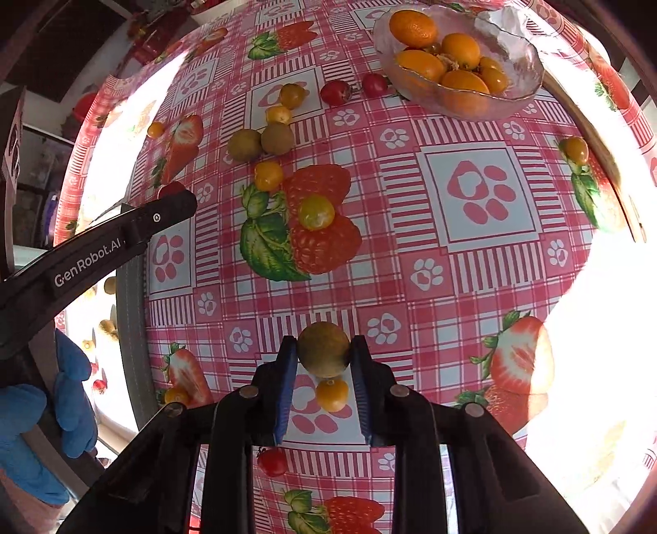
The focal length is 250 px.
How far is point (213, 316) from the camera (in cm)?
17.8
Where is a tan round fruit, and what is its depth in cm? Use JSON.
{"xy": [322, 344], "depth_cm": 10.7}
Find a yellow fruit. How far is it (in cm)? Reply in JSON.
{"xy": [331, 392], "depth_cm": 13.5}
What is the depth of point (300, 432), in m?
0.152
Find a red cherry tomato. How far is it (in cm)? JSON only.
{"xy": [336, 91], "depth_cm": 14.6}
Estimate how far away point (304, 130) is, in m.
0.168
